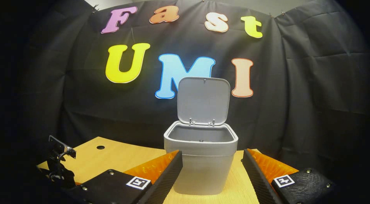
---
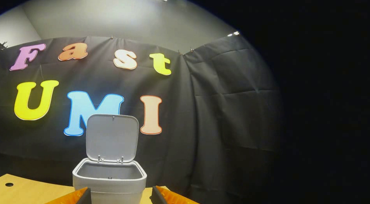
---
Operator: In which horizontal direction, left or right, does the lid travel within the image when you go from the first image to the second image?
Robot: left
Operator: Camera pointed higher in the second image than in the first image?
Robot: yes
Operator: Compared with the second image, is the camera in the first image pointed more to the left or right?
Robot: left
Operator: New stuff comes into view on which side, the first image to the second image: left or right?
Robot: right
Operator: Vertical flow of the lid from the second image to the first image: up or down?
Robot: up
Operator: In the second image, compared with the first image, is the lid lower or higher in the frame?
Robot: lower
